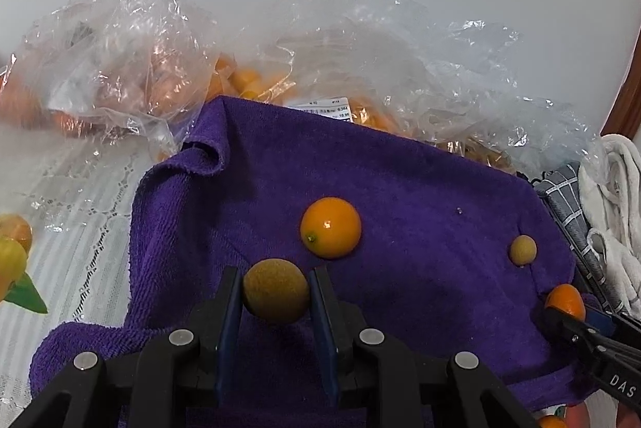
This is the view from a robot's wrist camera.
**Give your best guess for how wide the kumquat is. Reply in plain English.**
From the image, the width of the kumquat is estimated at 3.4 centimeters.

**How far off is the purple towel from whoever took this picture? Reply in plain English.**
Measured from the camera, the purple towel is 24.9 centimeters away.

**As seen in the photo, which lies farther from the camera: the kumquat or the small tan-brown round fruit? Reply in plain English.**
Between the kumquat and the small tan-brown round fruit, the greater distance from the camera belongs to the kumquat.

